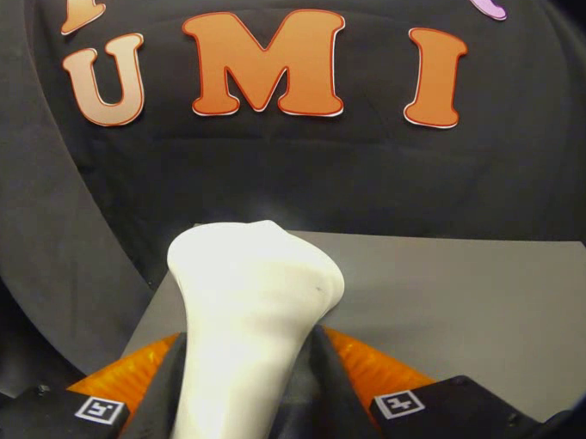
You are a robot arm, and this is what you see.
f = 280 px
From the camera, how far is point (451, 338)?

16.4 cm

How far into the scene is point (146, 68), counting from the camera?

58.5 cm

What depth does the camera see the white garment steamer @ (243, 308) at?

13.6 cm

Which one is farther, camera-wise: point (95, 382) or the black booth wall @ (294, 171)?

The black booth wall @ (294, 171)

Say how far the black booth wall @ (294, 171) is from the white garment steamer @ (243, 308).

70.2 cm

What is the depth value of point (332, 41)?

55.4 cm

